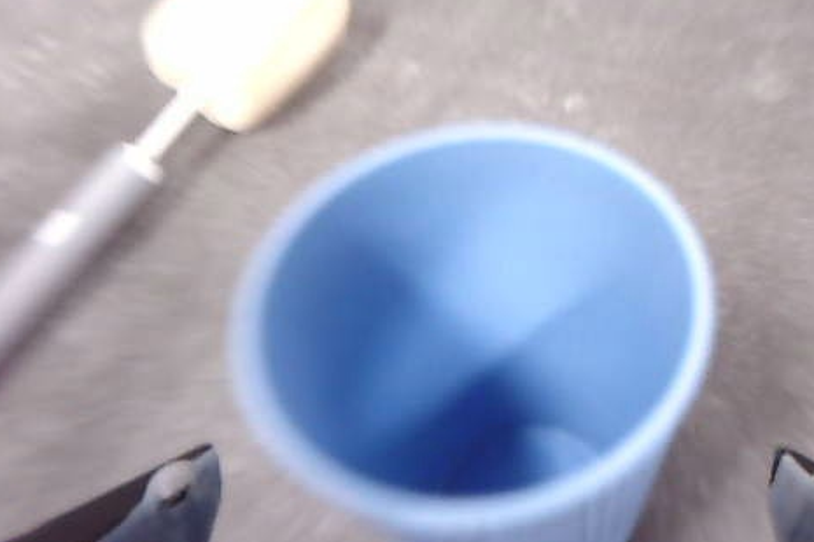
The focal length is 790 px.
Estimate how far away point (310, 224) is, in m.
0.151
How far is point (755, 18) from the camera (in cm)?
33.1
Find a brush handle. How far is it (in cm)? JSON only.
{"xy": [7, 308], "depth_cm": 26.6}
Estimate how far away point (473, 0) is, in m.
0.365
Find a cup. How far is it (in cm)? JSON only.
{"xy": [471, 338], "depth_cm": 19.8}
